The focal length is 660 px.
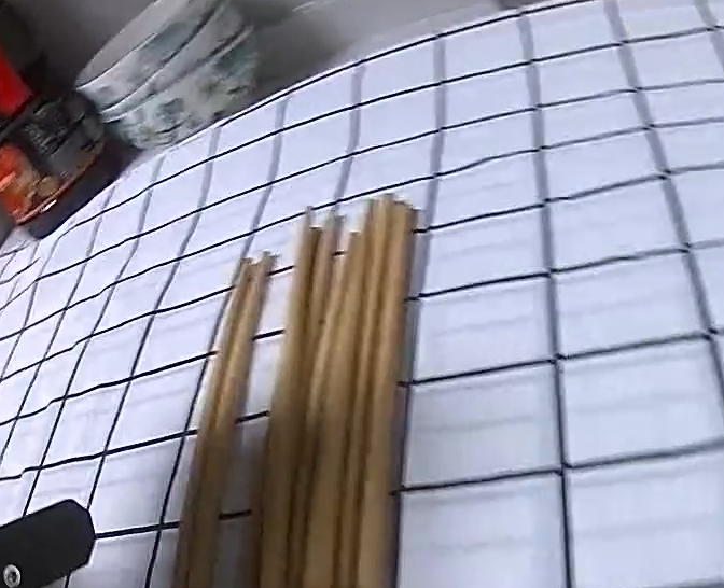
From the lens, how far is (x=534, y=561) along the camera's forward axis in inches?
5.90

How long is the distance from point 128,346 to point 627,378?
232mm

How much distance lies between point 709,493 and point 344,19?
43.3 cm

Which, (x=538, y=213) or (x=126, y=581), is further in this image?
(x=538, y=213)

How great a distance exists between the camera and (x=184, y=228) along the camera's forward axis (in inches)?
14.39

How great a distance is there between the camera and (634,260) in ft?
0.681

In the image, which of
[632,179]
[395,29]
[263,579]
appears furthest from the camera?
[395,29]

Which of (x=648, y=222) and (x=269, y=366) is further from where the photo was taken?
(x=269, y=366)

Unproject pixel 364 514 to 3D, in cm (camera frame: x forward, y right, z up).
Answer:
(18.0, 0.0, -6.1)

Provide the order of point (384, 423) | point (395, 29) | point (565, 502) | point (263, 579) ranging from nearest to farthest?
point (565, 502) → point (263, 579) → point (384, 423) → point (395, 29)

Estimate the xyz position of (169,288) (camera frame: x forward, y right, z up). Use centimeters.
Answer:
(32.9, -9.8, 0.7)

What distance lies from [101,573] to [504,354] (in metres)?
0.164

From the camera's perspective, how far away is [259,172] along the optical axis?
365mm

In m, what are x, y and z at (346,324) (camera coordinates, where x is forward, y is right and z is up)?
(0.238, -0.005, -0.011)

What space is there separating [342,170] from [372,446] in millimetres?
173

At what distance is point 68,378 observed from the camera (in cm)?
32.3

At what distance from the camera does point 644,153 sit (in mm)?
244

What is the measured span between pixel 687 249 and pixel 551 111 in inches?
4.65

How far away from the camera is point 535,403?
0.184 metres

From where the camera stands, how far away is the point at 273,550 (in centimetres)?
18.5

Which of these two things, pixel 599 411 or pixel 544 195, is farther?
pixel 544 195

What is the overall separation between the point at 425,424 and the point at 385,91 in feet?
0.716

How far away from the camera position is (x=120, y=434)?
0.267m
